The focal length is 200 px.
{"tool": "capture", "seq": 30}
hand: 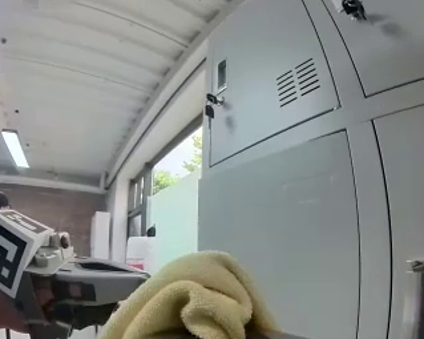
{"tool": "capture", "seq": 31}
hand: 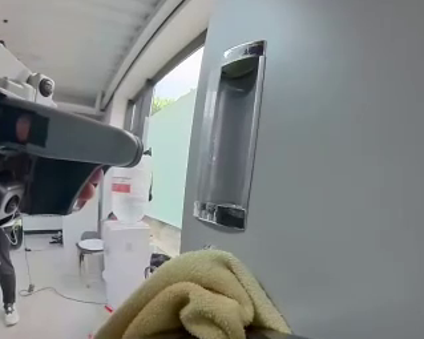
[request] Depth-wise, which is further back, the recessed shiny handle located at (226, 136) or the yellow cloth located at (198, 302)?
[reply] the recessed shiny handle
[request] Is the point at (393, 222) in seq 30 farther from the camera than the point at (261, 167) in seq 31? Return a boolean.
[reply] true
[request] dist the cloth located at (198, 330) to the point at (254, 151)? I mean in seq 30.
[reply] approx. 28.5 cm
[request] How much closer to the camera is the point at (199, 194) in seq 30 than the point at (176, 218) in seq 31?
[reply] 153.2 cm
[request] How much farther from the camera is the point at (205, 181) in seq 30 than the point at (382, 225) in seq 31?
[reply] 35.0 cm
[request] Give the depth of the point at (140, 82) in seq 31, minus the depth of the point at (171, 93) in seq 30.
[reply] 100.4 cm
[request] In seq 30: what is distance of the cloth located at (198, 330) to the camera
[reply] approx. 7.4 cm
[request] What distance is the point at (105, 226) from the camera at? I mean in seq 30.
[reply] approx. 344.1 cm
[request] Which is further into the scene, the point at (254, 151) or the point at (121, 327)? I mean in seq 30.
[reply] the point at (254, 151)
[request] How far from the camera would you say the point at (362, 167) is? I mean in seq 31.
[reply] approx. 6.8 cm
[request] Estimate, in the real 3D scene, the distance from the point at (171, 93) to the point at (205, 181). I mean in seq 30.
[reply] approx. 187.4 cm
